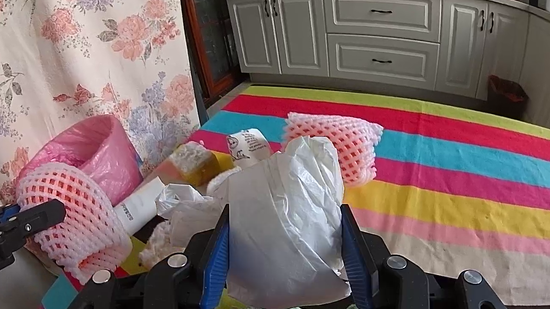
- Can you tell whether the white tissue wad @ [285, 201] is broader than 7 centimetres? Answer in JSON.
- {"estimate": false}
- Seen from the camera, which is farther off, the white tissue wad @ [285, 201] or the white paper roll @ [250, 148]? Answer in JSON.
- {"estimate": "white paper roll"}
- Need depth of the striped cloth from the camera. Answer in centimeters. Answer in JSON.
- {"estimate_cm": 23.5}
